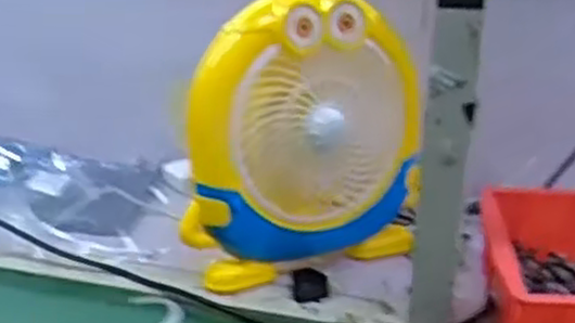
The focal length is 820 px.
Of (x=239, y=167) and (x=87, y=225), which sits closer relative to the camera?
(x=239, y=167)

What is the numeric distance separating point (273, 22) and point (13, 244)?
0.361 metres

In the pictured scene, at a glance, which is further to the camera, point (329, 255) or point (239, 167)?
point (329, 255)

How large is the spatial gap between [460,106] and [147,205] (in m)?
0.429

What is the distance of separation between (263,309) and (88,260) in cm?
20.1

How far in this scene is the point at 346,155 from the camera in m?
0.760

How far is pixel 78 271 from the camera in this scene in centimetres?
79.7

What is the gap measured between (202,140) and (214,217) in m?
0.072

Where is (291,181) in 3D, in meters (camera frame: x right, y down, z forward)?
(0.003, 0.020, 0.797)

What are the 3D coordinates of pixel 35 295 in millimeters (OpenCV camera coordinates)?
(-236, 125, 745)

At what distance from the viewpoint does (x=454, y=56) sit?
0.625 metres

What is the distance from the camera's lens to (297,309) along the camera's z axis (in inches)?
29.53

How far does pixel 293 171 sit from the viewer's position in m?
0.793

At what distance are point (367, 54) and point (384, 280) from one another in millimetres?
218

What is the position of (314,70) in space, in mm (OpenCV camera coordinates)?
(24, -85, 790)

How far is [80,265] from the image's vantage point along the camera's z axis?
808mm

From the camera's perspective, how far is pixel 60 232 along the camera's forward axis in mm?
857

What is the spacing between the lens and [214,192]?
2.453 ft

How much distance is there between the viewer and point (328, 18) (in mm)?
744

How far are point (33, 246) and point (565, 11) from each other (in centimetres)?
57.6

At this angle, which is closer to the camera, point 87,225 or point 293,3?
point 293,3
